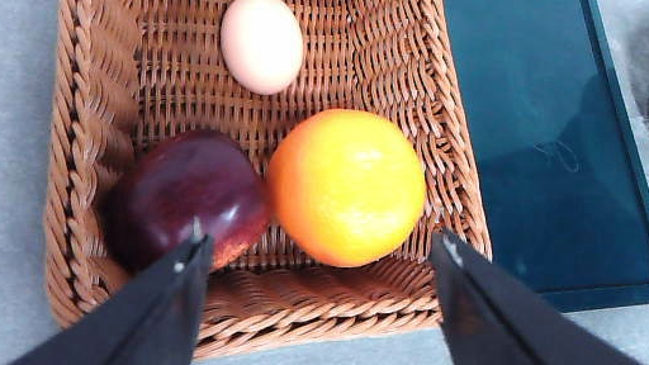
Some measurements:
To bring the orange at pixel (x=345, y=171) to the dark red apple at pixel (x=199, y=175), should the robot move it toward the left or the right side of the image? -> Left.
Which vertical direction in the frame gets the basket at pixel (x=142, y=76) over to the dark red apple at pixel (x=199, y=175)? -> Down.
Taking the basket at pixel (x=142, y=76) as reference, does the orange at pixel (x=345, y=171) lie to the right or left of it in the picture? -> Right.
Where is the orange at pixel (x=345, y=171) vertically in the frame compared to the basket at pixel (x=142, y=76), up or down? -> Down.
Does the orange at pixel (x=345, y=171) have a width above 4 cm? Answer yes or no. -> Yes.
